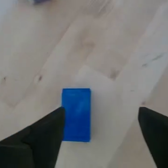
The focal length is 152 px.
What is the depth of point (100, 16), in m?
0.212
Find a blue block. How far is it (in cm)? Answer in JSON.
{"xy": [75, 114], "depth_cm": 17.3}
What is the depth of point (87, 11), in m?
0.215
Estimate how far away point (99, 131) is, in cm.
18.4
